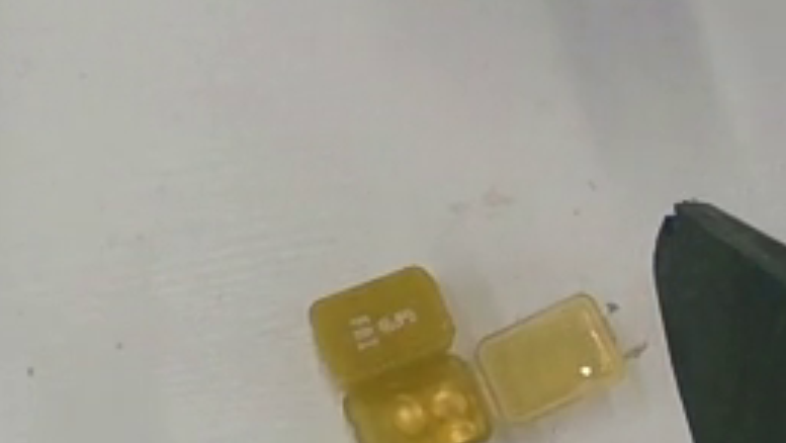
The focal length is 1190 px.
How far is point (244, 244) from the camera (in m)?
0.401
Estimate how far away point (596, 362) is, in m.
0.348
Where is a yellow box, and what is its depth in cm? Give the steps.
Pixel: (389, 323)
Edge pixels: (320, 348), (443, 304)
Size in pixels = √((443 − 320)² + (348 − 304)²) = 131 px
Real size ≈ 4.0 cm
Distance = focal length × real size ÷ size in pixels = 1190 × 4.0 ÷ 131 = 36.3 cm
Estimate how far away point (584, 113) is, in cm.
42.4
